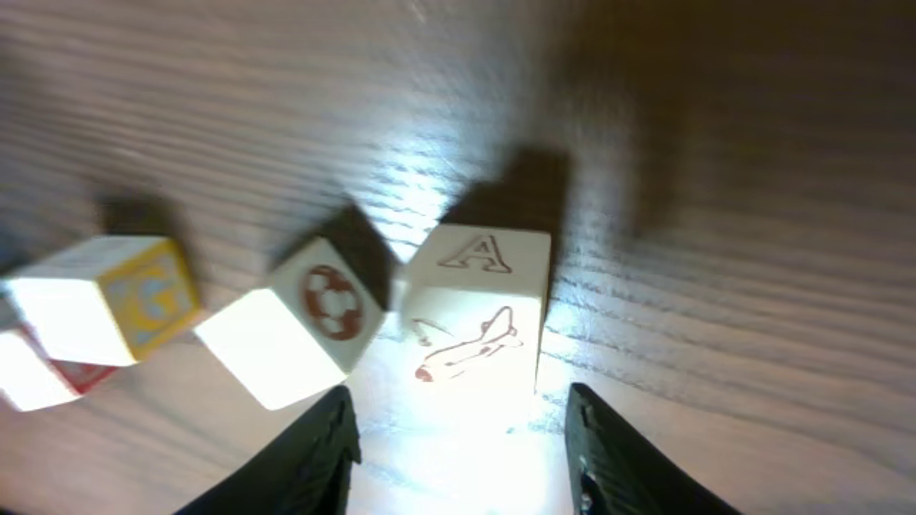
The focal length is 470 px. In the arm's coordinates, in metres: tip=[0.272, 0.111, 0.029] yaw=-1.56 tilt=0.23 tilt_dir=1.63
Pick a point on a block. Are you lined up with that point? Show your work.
Block: pixel (103, 298)
Where the gripper would land: (463, 391)
Gap right in the picture: about -0.103 m
Gap up in the picture: about 0.006 m
Picture right, in the arm's axes = (cos(yaw), sin(yaw)) = (cos(-1.56), sin(-1.56)) = (0.011, -1.000)
Picture up, in the arm's axes = (-sin(yaw), cos(yaw)) = (1.000, 0.011)
Move = gap right * picture right + gap up * picture up = -0.103 * (0.011, -1.000) + 0.006 * (1.000, 0.011) = (0.005, 0.103) m
Target = tip + move = (0.272, 0.111) + (0.005, 0.103) = (0.277, 0.214) m
Distance to move = sqrt(0.005^2 + 0.103^2) = 0.103 m
Lined up (within 0.02 m)? 0.103 >= 0.02, so no
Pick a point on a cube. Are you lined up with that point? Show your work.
Cube: pixel (478, 266)
Where the gripper would land: (463, 391)
Gap right in the picture: about 0.000 m
Gap up in the picture: about 0.026 m
Picture right, in the arm's axes = (cos(yaw), sin(yaw)) = (cos(-1.56), sin(-1.56)) = (0.011, -1.000)
Picture up, in the arm's axes = (-sin(yaw), cos(yaw)) = (1.000, 0.011)
Move = gap right * picture right + gap up * picture up = 0.000 * (0.011, -1.000) + 0.026 * (1.000, 0.011) = (0.026, 0.000) m
Target = tip + move = (0.272, 0.111) + (0.026, 0.000) = (0.298, 0.111) m
Distance to move = sqrt(0.026^2 + 0.000^2) = 0.026 m
Lined up (within 0.02 m)? 0.026 >= 0.02, so no
